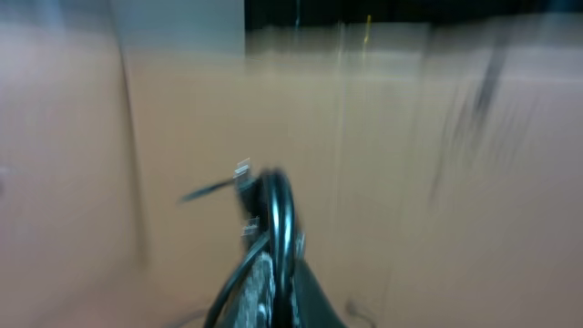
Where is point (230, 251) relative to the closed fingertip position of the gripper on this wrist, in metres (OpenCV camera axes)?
(-0.166, 0.219, 0.752)

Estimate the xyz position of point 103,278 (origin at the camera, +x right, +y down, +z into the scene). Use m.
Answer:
(-0.640, 0.400, 1.011)

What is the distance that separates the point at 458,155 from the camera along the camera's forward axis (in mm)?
493

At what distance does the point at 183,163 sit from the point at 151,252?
437 mm

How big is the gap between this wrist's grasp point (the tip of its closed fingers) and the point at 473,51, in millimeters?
493

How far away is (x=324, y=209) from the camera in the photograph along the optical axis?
25.82 inches

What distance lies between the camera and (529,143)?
17.31 inches

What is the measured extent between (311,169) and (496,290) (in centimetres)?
40.6

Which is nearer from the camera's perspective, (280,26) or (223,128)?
(280,26)

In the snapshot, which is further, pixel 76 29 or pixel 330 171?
pixel 76 29

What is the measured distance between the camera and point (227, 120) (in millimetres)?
730

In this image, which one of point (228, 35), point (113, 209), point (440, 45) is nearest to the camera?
point (440, 45)

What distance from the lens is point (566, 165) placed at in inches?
16.78

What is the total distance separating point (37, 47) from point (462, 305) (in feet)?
3.80

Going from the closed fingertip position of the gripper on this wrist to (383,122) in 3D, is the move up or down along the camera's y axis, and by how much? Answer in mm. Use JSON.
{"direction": "up", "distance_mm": 108}

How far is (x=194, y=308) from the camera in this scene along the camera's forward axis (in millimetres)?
930

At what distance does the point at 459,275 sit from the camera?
54.6 centimetres

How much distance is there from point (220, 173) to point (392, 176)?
1.444 feet

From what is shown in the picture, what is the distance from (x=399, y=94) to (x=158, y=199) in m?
0.80

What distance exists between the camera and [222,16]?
0.72m

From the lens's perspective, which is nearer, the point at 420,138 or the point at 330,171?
the point at 420,138

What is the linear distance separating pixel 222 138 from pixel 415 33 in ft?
1.60

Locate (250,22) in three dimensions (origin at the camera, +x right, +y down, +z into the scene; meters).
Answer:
(-0.084, -0.313, 0.656)

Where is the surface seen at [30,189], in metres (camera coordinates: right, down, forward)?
(-0.699, 0.072, 0.791)

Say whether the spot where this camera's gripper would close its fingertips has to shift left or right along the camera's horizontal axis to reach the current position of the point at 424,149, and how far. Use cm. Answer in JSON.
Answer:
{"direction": "right", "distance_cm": 23.8}

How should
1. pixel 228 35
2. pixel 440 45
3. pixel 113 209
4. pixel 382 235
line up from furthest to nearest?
pixel 113 209, pixel 228 35, pixel 382 235, pixel 440 45

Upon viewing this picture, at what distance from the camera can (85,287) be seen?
96.3cm
